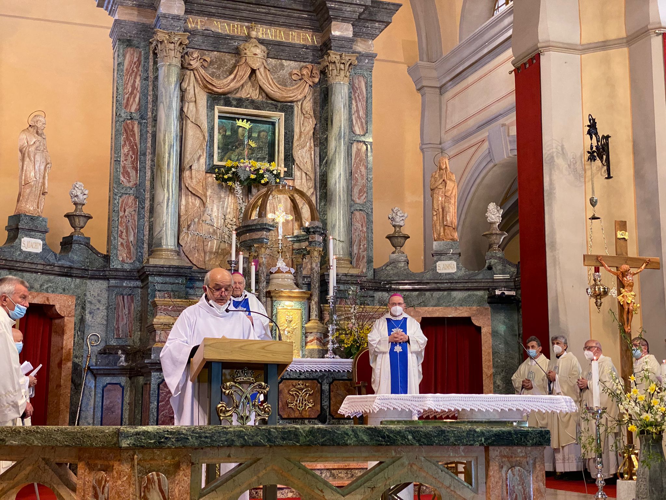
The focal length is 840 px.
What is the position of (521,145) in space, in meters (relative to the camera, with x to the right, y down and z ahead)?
(2.44, -1.35, 10.93)

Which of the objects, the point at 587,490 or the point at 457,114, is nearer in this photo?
the point at 587,490

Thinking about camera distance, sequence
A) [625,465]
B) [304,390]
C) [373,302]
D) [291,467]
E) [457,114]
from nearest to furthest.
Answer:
1. [291,467]
2. [625,465]
3. [304,390]
4. [373,302]
5. [457,114]

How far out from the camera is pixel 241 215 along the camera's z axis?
1219 cm

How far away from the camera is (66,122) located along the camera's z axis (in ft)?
47.5

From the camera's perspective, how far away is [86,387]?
438 inches

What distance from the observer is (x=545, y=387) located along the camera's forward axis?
32.0 ft

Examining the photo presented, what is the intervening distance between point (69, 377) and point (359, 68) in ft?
20.6

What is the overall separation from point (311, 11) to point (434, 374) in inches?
231

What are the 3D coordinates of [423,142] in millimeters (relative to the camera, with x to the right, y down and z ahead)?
(1805, -2135, 16812)

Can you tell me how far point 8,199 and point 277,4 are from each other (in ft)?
17.8

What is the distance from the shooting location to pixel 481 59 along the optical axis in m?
15.5

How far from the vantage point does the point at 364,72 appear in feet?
43.1

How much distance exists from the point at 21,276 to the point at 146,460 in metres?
8.73

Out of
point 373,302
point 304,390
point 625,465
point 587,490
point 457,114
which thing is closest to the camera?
point 625,465

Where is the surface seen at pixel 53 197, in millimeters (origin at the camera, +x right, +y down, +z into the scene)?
(-4682, -875, 14148)

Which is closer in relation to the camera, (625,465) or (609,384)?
(625,465)

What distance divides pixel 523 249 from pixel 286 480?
8.30 metres

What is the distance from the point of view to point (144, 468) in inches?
106

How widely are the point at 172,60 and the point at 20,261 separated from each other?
11.4 feet

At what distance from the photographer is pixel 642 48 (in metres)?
10.0

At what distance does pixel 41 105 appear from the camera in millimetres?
14375
